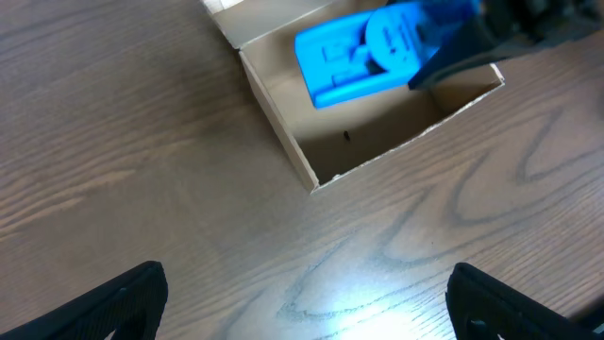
[request] What's the planar correction from the current tool axis to the blue pack?
[reply] right 4.1 cm; up 5.3 cm
[request] Estimate how much forward motion is left before the fingertips draw level with the blue pack.
[reply] 15.2 cm
